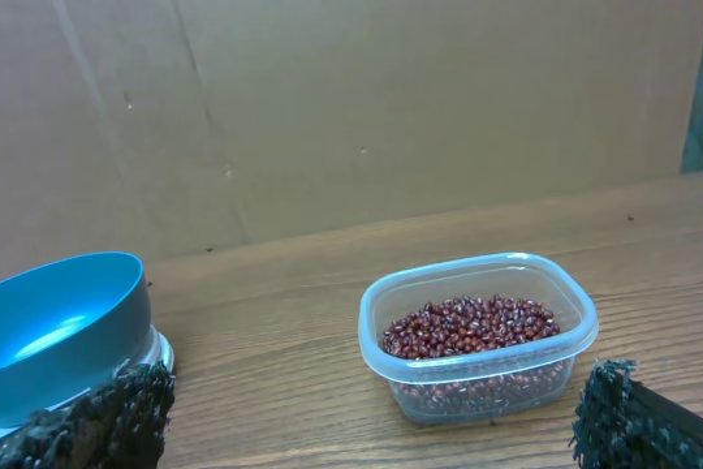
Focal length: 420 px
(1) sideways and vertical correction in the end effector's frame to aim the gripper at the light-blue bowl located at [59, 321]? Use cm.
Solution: Left 30.8 centimetres, down 17.1 centimetres
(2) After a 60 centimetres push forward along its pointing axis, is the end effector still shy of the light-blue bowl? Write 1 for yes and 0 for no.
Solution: 0
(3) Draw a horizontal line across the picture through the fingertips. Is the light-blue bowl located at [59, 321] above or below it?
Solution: Above
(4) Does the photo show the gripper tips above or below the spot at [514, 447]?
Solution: Above
